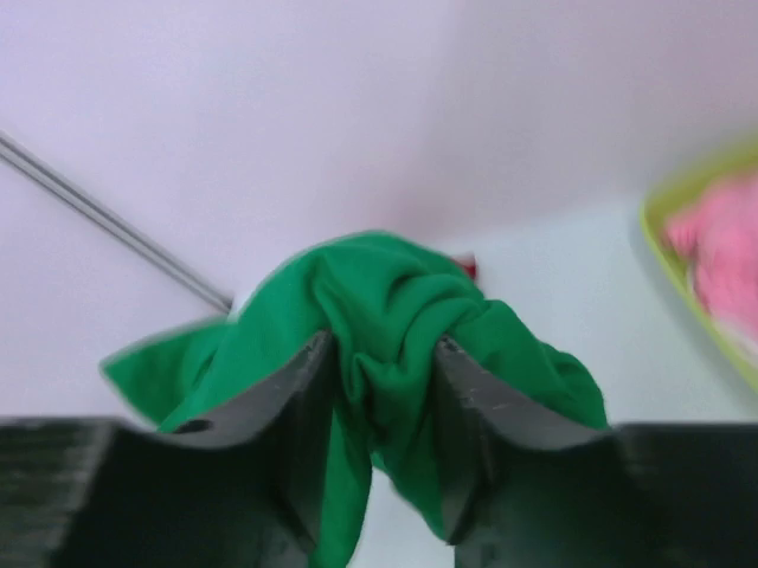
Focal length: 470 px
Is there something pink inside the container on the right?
Yes, something pink is inside it.

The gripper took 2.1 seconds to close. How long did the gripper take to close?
2.1 seconds

Work out how far the gripper fingertips are from the spot at (x=391, y=279).
About 0.8 inches.

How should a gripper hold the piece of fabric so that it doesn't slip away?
Pinch a thick, bunched fold firmly between the fingers and lift it slowly.

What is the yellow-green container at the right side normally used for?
It is normally used for holding or carrying loose items.

